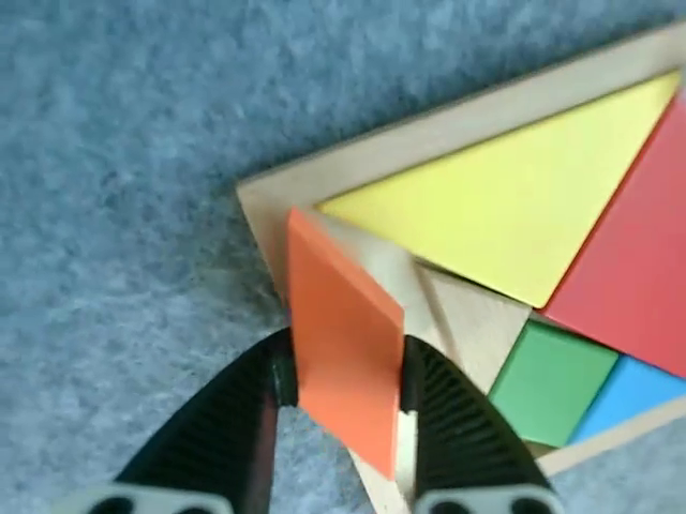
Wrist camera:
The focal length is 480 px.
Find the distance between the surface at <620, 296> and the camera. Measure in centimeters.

Roughly 13.7 cm

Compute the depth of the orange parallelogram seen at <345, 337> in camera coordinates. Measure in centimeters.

Roughly 10.8 cm

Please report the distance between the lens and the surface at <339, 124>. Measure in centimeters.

Roughly 11.4 cm

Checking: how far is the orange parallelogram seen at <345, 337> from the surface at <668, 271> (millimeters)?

Roughly 98 mm

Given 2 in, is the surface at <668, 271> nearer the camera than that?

No

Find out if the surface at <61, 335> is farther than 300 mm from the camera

No

